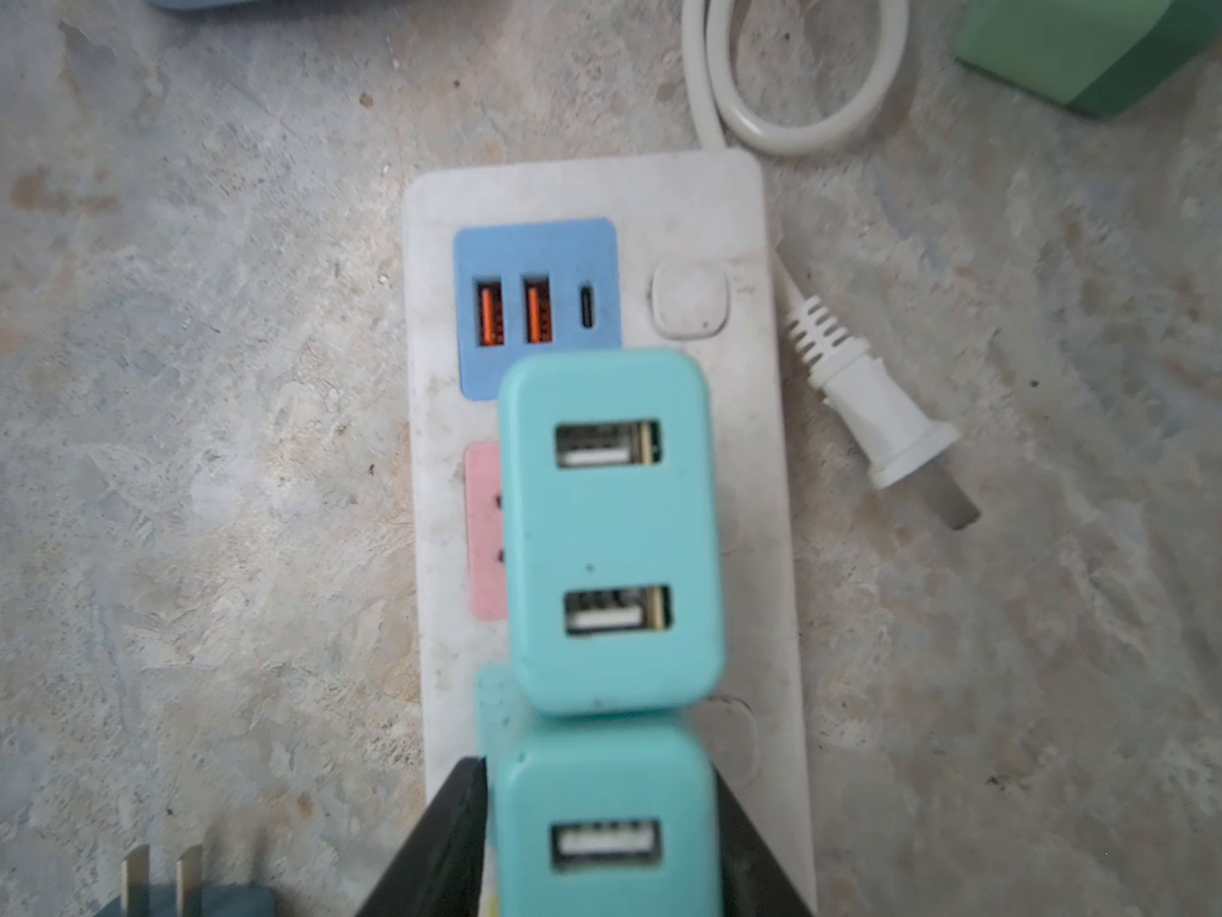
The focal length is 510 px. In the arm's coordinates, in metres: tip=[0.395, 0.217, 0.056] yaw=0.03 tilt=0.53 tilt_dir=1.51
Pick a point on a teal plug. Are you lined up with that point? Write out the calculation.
Teal plug: pixel (625, 819)
Going straight down, the gripper lands at: (578, 780)
Error right in the picture: about 0.004 m
Error up in the picture: about 0.009 m (as if seen from straight overhead; perspective puts the point's pixel below the landing spot)
Picture right, in the arm's axes = (cos(yaw), sin(yaw)) = (cos(0.03), sin(0.03)) = (1.000, 0.030)
Picture up, in the arm's axes = (-sin(yaw), cos(yaw)) = (-0.030, 1.000)
Move = error right * picture right + error up * picture up = 0.004 * (1.000, 0.030) + 0.009 * (-0.030, 1.000) = (0.004, 0.009) m
Target = tip + move = (0.395, 0.217) + (0.004, 0.009) = (0.399, 0.226) m
Distance to move = sqrt(0.004^2 + 0.009^2) = 0.010 m
Lined up (within 0.02 m)? 0.010 < 0.02, so yes
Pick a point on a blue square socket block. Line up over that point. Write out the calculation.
Blue square socket block: pixel (559, 253)
Going straight down, the gripper lands at: (578, 780)
Error right in the picture: about -0.004 m
Error up in the picture: about 0.101 m
Picture right, in the arm's axes = (cos(yaw), sin(yaw)) = (cos(0.03), sin(0.03)) = (1.000, 0.030)
Picture up, in the arm's axes = (-sin(yaw), cos(yaw)) = (-0.030, 1.000)
Move = error right * picture right + error up * picture up = -0.004 * (1.000, 0.030) + 0.101 * (-0.030, 1.000) = (-0.007, 0.101) m
Target = tip + move = (0.395, 0.217) + (-0.007, 0.101) = (0.388, 0.318) m
Distance to move = sqrt((-0.007)^2 + 0.101^2) = 0.101 m
Lined up before moving (within 0.02 m)? 0.101 >= 0.02, so no
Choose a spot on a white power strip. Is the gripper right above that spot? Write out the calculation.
White power strip: pixel (681, 205)
Going straight down, the gripper lands at: (578, 780)
Error right in the picture: about 0.024 m
Error up in the picture: about 0.113 m
Picture right, in the arm's axes = (cos(yaw), sin(yaw)) = (cos(0.03), sin(0.03)) = (1.000, 0.030)
Picture up, in the arm's axes = (-sin(yaw), cos(yaw)) = (-0.030, 1.000)
Move = error right * picture right + error up * picture up = 0.024 * (1.000, 0.030) + 0.113 * (-0.030, 1.000) = (0.021, 0.114) m
Target = tip + move = (0.395, 0.217) + (0.021, 0.114) = (0.416, 0.331) m
Distance to move = sqrt(0.021^2 + 0.114^2) = 0.116 m
Lined up (within 0.02 m)? 0.116 >= 0.02, so no
